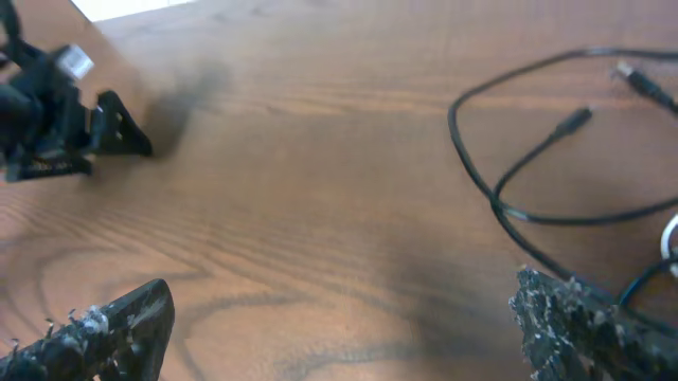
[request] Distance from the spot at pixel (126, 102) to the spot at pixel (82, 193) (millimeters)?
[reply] 176 mm
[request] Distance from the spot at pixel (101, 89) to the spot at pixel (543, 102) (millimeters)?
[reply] 642 mm
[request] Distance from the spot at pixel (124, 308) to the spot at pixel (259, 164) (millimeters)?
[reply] 257 mm
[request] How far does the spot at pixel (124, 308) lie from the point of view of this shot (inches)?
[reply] 3.1 in
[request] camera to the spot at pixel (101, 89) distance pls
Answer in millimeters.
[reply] 571 mm
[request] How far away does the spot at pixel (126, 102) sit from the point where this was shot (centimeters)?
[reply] 51.0 cm
